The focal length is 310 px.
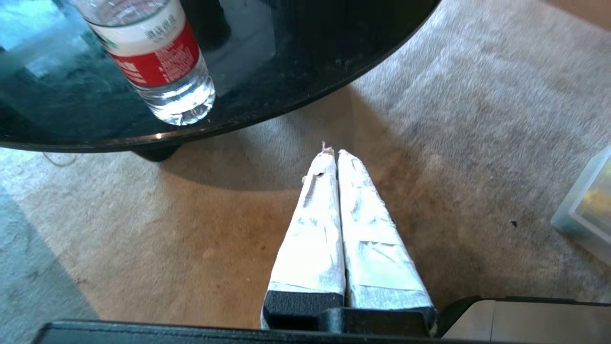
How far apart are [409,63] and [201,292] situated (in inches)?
31.53

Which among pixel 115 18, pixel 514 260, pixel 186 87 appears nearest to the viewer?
pixel 115 18

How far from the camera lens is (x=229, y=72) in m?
0.324

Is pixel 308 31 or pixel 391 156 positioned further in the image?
pixel 391 156

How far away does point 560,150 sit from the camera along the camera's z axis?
30.16 inches

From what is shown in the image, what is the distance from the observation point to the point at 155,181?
0.732m

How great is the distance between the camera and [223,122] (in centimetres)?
29.8

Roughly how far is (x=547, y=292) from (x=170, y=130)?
76.8 cm

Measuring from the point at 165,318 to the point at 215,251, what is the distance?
159mm

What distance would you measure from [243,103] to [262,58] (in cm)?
6.3

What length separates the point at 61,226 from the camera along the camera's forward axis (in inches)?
27.10

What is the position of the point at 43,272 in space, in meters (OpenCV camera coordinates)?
(-0.556, 0.200, 0.648)

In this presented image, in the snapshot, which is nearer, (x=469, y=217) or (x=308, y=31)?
(x=308, y=31)

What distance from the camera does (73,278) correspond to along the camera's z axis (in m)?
0.644

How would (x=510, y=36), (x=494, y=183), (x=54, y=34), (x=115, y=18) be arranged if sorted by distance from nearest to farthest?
(x=115, y=18) < (x=54, y=34) < (x=494, y=183) < (x=510, y=36)

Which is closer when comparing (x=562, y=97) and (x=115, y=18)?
(x=115, y=18)

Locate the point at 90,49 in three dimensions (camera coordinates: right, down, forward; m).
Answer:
(-0.235, -0.140, 0.334)

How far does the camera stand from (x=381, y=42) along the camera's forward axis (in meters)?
0.341

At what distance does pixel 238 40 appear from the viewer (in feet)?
1.129

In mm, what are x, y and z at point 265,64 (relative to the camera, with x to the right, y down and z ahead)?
(-44, -121, 329)

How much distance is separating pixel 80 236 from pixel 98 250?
5.6 centimetres

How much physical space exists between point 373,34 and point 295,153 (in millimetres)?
440

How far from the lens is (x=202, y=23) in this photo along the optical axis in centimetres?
35.6
